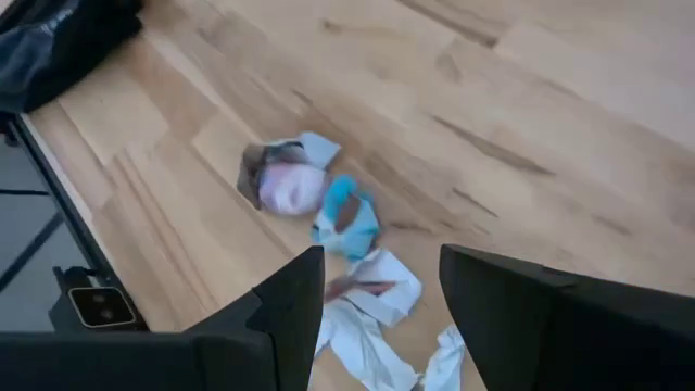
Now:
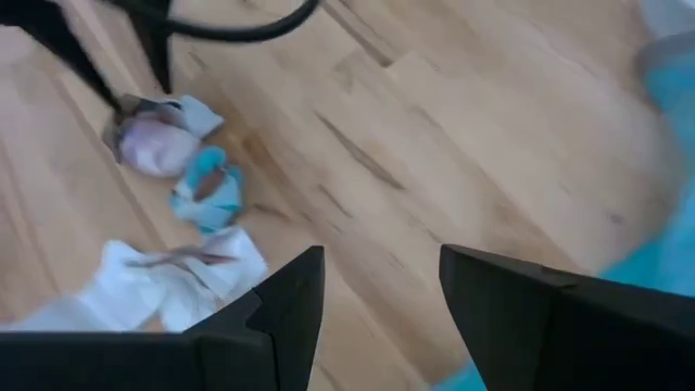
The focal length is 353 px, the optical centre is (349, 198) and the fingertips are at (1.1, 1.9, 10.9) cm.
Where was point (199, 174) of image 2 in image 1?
[336, 205]
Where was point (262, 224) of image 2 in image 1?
[404, 241]
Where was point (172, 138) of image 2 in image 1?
[300, 176]
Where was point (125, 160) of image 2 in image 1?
[265, 206]
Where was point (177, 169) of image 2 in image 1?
[313, 205]
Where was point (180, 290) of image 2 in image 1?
[344, 320]
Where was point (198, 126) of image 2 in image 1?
[319, 158]
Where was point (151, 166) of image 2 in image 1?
[290, 207]
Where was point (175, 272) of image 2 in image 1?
[338, 304]
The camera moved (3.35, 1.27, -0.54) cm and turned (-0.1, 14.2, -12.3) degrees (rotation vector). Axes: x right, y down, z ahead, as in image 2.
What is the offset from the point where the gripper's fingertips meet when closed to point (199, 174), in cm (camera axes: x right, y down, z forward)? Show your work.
In image 1: (336, 205)
Lens distortion: small
Corrected for the turn = (336, 205) rotated by (0.1, -14.2, 12.3) degrees = (245, 192)
Parallax in x = 245 - 199 = 46 px
Pixels from centre = 245 - 349 = -104 px
Depth = (focal length · move right - pixels from centre · move ahead) / parallax = (353 · 3.35 - (-104) · (-0.54)) / 46 = (1182.55 - 56.16) / 46 = 1126.39 / 46 = 24.5 cm
Right of the camera = (x - centre x) · depth / focal length = (199 - 349) · 24.5 / 353 = -10.4 cm
Down from the camera = (y - centre y) · depth / focal length = (174 - 198) · 24.5 / 353 = -1.7 cm
From the fingertips = (right, down, depth) - fingertips = (-10.4, -1.7, 24.5) - (1.1, 1.9, 10.9) = (-11.5, -3.6, 13.6) cm
Is that point where the fingertips would close? no
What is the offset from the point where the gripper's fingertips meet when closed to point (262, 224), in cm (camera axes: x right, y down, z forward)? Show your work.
In image 1: (404, 241)
Lens distortion: small
Corrected for the turn = (404, 241) rotated by (0.1, -14.2, 12.3) degrees = (306, 241)
Parallax in x = 306 - 262 = 44 px
Pixels from centre = 306 - 349 = -43 px
Depth = (focal length · move right - pixels from centre · move ahead) / parallax = (353 · 3.35 - (-43) · (-0.54)) / 44 = (1182.55 - 23.22) / 44 = 1159.33 / 44 = 26.3 cm
Right of the camera = (x - centre x) · depth / focal length = (262 - 349) · 26.3 / 353 = -6.5 cm
Down from the camera = (y - centre y) · depth / focal length = (224 - 198) · 26.3 / 353 = 1.9 cm
From the fingertips = (right, down, depth) - fingertips = (-6.5, 1.9, 26.3) - (1.1, 1.9, 10.9) = (-7.6, 0.0, 15.4) cm
Is that point where the fingertips would close? no
